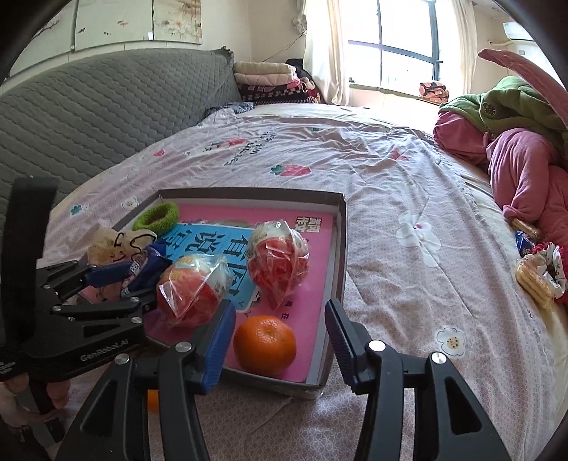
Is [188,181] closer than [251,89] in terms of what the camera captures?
Yes

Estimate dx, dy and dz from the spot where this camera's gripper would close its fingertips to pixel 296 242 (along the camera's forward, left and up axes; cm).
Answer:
(3.2, -1.0, 4.1)

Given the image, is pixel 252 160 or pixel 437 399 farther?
pixel 252 160

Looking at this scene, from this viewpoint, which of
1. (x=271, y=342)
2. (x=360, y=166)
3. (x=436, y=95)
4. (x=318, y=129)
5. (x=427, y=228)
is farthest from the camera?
(x=436, y=95)

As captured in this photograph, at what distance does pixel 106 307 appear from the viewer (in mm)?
105

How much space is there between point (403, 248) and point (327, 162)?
27.7cm

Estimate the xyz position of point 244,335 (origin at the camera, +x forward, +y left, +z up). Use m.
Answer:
(0.123, 0.023, -0.053)

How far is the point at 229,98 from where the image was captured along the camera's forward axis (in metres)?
1.378

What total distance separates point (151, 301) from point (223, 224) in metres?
0.152

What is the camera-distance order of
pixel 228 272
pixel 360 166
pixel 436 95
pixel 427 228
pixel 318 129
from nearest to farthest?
1. pixel 228 272
2. pixel 427 228
3. pixel 360 166
4. pixel 318 129
5. pixel 436 95

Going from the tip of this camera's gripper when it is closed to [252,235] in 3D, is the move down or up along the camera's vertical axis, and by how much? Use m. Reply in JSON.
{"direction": "up", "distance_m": 0.046}

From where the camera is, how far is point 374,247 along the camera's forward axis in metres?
0.226

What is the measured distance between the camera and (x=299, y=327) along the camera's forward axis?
15.5 centimetres

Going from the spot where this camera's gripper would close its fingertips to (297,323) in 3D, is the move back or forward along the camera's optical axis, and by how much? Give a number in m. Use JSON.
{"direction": "forward", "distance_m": 0.029}

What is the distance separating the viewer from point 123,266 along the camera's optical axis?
17.2cm

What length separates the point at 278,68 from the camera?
1.344 meters

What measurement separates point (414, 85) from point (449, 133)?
2.231 m

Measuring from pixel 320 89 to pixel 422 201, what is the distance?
2.339m

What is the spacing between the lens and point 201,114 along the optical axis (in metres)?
1.101

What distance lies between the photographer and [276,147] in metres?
0.503

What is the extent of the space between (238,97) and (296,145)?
1.483 meters

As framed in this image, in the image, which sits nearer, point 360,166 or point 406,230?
point 406,230

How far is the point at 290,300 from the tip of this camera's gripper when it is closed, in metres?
0.047

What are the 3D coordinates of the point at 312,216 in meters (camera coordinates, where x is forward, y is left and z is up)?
(0.271, -0.038, 0.039)

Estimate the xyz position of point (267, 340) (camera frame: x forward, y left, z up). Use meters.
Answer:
(0.118, 0.008, -0.054)

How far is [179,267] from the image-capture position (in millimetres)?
141

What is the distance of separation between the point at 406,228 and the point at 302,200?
0.142m
